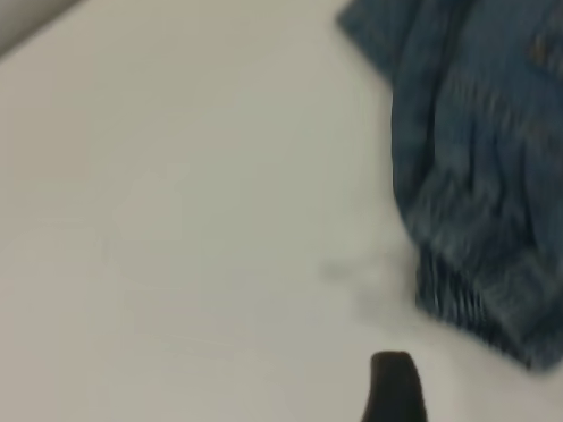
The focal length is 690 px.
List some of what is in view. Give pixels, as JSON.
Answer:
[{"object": "pants", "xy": [534, 133]}]

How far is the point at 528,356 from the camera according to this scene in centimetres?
39.5

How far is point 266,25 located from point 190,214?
0.14 meters

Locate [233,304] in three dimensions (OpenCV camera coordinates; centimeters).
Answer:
(-3.2, 6.2, 45.7)

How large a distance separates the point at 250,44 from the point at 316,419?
252mm

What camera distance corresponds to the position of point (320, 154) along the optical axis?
457mm

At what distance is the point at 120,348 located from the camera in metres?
0.47

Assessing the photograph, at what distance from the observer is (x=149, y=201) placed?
0.49 m

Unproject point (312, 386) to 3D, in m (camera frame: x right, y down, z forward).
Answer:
(0.019, 0.109, 0.427)

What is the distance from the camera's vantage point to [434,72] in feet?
1.43

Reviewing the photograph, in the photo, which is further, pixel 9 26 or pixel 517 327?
pixel 9 26

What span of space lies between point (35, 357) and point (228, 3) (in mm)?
279

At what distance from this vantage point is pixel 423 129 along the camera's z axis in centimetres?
43.4

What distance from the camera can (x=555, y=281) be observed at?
0.39m

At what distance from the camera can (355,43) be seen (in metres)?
0.46

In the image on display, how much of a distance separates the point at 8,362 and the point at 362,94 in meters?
0.31
